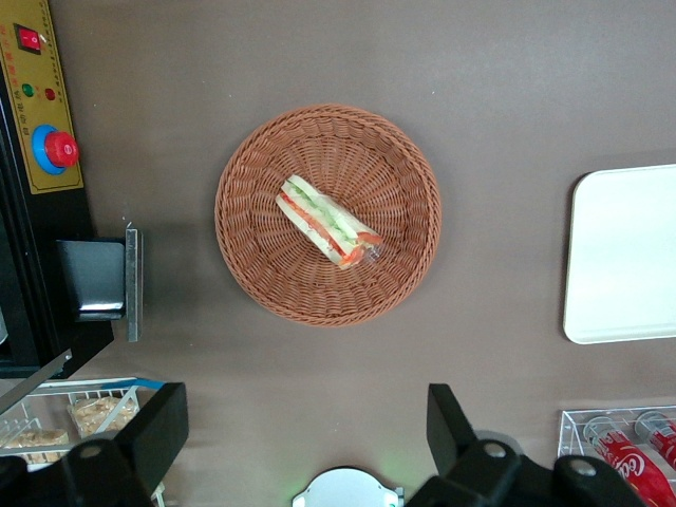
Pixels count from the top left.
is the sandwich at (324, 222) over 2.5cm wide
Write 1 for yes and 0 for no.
1
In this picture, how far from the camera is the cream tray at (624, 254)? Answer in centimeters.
I'd say 59.2cm.
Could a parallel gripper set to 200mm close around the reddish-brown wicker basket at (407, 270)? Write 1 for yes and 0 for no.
0
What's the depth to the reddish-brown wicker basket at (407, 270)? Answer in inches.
Maybe 22.2in.
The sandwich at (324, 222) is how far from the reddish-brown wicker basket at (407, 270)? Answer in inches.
Close to 5.7in.
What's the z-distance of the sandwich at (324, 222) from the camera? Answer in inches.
Approximately 19.3in.
